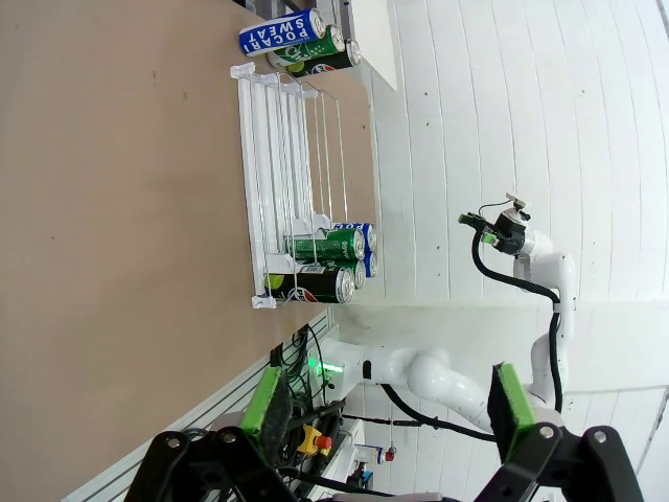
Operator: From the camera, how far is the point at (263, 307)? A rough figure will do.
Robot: Depth: 62 cm.
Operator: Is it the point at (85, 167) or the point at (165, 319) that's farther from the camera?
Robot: The point at (165, 319) lies farther out.
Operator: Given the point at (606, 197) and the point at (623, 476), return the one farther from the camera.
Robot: The point at (606, 197) is deeper.
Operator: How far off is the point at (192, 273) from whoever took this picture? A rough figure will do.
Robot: 46 cm, roughly.
